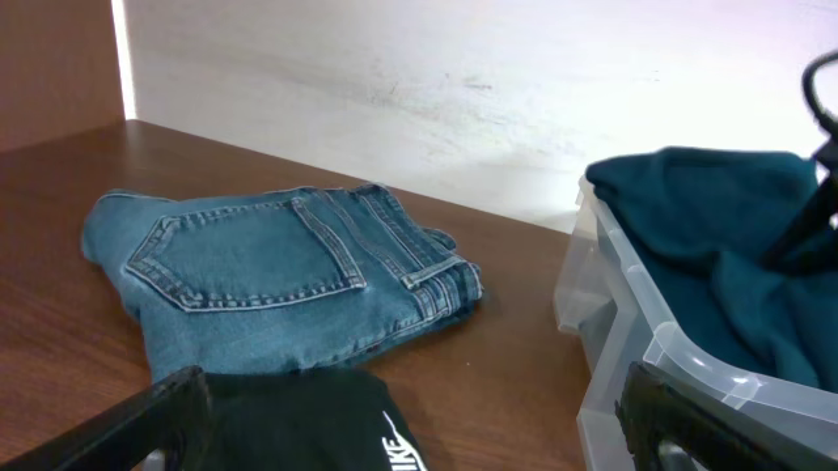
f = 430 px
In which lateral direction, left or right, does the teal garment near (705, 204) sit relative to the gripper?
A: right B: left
A
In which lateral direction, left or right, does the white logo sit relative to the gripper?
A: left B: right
A
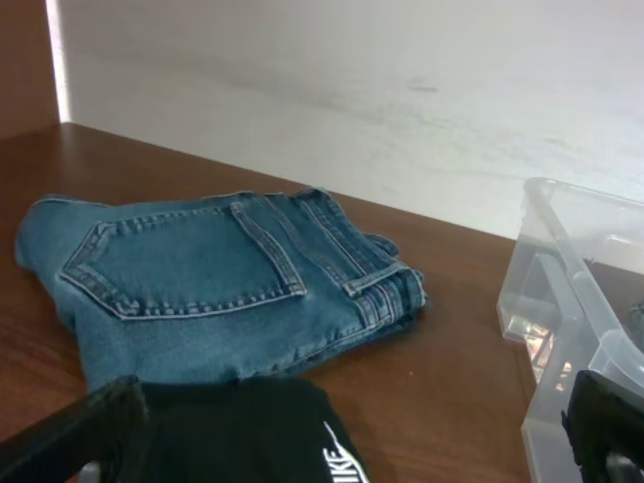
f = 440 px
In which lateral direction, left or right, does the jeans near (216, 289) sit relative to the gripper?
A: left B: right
A
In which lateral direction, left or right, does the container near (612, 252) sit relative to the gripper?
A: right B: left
A
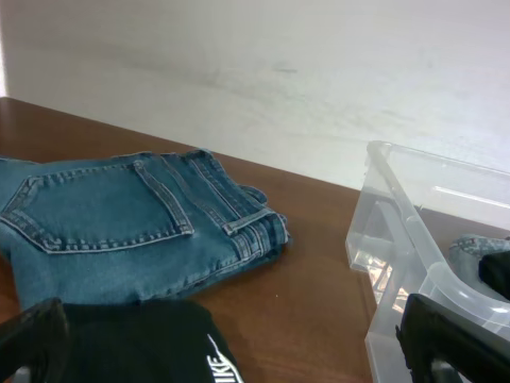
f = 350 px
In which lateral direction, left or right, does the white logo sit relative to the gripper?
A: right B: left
B
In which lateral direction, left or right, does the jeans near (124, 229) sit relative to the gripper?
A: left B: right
A
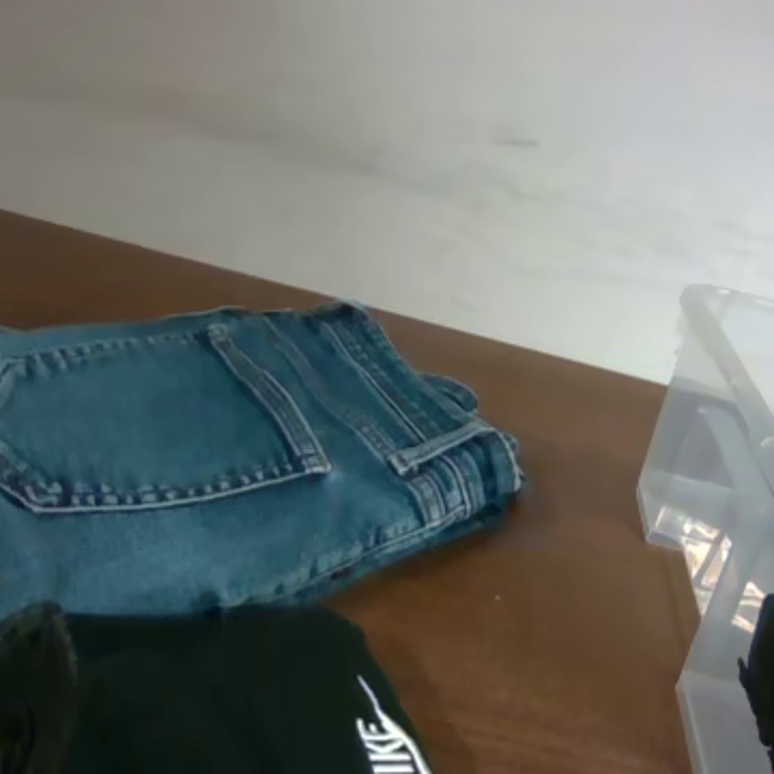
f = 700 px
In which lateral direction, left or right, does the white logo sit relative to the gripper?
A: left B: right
A
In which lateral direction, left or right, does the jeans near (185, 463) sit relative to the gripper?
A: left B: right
A
